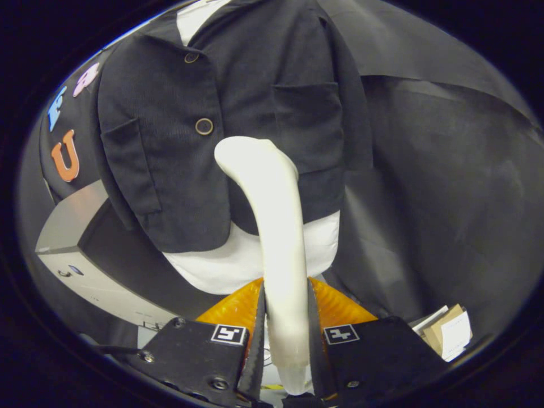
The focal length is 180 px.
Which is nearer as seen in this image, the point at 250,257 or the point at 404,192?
the point at 250,257

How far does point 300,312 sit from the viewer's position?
102 mm

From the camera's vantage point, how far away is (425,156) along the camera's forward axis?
0.33 meters

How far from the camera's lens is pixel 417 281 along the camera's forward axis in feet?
1.66

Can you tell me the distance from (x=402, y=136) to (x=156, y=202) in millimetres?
581

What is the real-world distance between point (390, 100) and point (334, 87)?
317mm

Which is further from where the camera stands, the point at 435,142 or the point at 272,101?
the point at 435,142

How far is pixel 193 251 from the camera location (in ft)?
0.89

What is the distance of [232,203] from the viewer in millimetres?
254

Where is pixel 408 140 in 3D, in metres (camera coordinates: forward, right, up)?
(0.358, 0.362, 0.203)

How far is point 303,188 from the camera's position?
259mm

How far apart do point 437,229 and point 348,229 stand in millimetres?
507

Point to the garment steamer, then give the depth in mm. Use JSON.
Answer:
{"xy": [276, 226], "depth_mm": 130}

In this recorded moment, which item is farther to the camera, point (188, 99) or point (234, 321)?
point (188, 99)

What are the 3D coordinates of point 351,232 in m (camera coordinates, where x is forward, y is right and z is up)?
(0.842, 0.395, -0.161)

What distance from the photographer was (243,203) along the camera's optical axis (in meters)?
0.26

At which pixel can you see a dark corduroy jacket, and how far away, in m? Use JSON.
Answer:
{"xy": [217, 130], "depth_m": 0.199}

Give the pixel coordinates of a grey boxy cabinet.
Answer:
(92,272)

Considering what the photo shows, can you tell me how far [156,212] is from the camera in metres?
0.23

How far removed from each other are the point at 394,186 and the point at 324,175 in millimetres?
399
